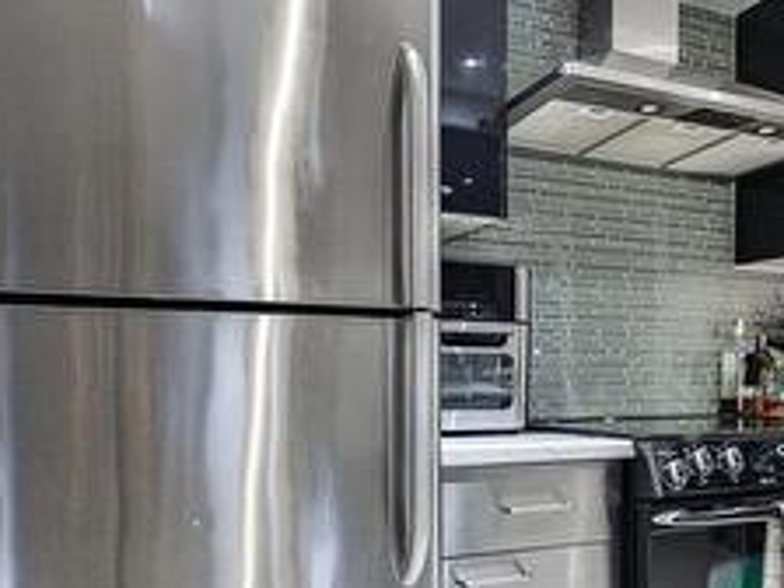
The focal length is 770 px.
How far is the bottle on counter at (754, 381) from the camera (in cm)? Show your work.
Edge pixels: (760, 333), (748, 420)
True size ≈ 27.5 cm
Size in pixels = √((760 - 748)² + (420 - 333)²) = 88 px
Distance from the camera = focal length · true size / size in pixels = 770 · 27.5 / 88 = 240.6 cm
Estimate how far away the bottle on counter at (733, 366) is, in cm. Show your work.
Edge pixels: (737, 317), (737, 416)
True size ≈ 31.7 cm
Size in pixels = 416 - 317 = 99 px
Distance from the camera = focal length · true size / size in pixels = 770 · 31.7 / 99 = 246.6 cm
